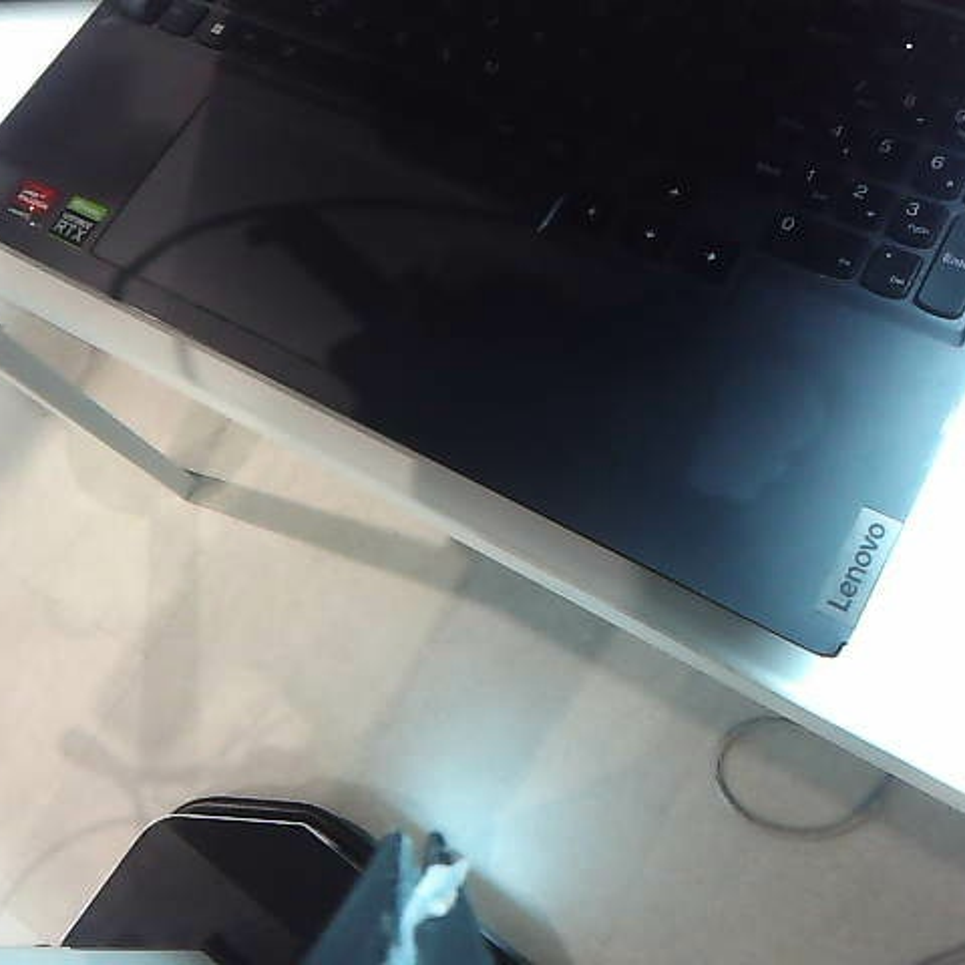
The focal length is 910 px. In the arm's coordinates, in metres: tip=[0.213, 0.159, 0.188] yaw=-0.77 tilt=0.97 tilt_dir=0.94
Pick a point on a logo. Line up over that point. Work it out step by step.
Logo: pixel (847, 592)
Going straight down, the gripper lands at: (665, 873)
Offset right in the image ≈ 0.072 m
Offset up in the image ≈ 0.065 m
Image right, in the arm's axes = (cos(yaw), sin(yaw)) = (cos(-0.77), sin(-0.77)) = (0.718, -0.696)
Image up, in the arm's axes = (-sin(yaw), cos(yaw)) = (0.696, 0.718)
Move = offset right · image right + offset up · image up = 0.072 · (0.718, -0.696) + 0.065 · (0.696, 0.718) = (0.097, -0.003) m
New position = tip + move = (0.213, 0.159) + (0.097, -0.003) = (0.310, 0.156) m
Distance to move = √(0.097² + (-0.003)²) = 0.097 m
Lined up before the move (within 0.02 m)? 0.097 ≥ 0.02, so no
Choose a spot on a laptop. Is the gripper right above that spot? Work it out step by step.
Laptop: pixel (668, 266)
Going straight down, the gripper lands at: (665, 873)
Offset right in the image ≈ 0.032 m
Offset up in the image ≈ 0.170 m
Image right, in the arm's axes = (cos(yaw), sin(yaw)) = (cos(-0.77), sin(-0.77)) = (0.718, -0.696)
Image up, in the arm's axes = (-sin(yaw), cos(yaw)) = (0.696, 0.718)
Move = offset right · image right + offset up · image up = 0.032 · (0.718, -0.696) + 0.170 · (0.696, 0.718) = (0.141, 0.100) m
New position = tip + move = (0.213, 0.159) + (0.141, 0.100) = (0.354, 0.259) m
Distance to move = √(0.141² + 0.100²) = 0.173 m
Lined up (within 0.02 m)? 0.173 ≥ 0.02, so no
